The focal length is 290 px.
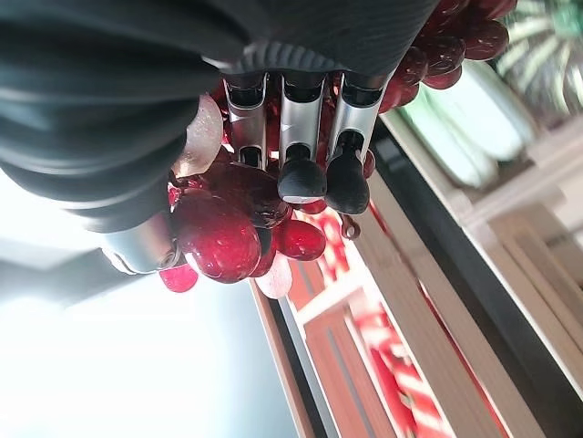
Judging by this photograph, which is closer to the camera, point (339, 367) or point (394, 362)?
point (394, 362)

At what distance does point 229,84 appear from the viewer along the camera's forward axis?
115 millimetres

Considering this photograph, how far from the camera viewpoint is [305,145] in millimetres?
125

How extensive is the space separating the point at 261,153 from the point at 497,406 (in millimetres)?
494

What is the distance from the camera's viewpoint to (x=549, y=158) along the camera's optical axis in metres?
0.421

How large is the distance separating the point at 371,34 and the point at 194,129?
71 mm

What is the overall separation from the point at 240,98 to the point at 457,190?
49.2cm

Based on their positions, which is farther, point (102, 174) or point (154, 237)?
point (154, 237)

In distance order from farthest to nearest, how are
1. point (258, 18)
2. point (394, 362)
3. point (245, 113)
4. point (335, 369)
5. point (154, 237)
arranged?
1. point (335, 369)
2. point (394, 362)
3. point (245, 113)
4. point (154, 237)
5. point (258, 18)

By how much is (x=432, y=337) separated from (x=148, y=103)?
48.6 cm

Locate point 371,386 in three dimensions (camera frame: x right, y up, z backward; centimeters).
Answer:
(24.5, -39.4, -76.3)

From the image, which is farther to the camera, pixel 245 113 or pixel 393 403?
pixel 393 403

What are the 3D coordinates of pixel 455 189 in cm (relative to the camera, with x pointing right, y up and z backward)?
(30.1, 7.4, -49.6)

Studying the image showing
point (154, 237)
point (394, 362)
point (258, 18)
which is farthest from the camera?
point (394, 362)

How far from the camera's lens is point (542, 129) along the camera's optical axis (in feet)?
1.351

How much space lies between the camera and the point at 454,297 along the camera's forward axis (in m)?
0.474

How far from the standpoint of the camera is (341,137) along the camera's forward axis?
0.123m

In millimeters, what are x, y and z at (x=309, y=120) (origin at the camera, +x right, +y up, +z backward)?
(13, 45, -119)

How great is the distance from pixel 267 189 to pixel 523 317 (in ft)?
1.686

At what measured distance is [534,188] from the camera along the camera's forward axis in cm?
39.0

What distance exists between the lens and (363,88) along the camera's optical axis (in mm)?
105

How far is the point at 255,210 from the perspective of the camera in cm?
12.0

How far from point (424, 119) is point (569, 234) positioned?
0.292 m
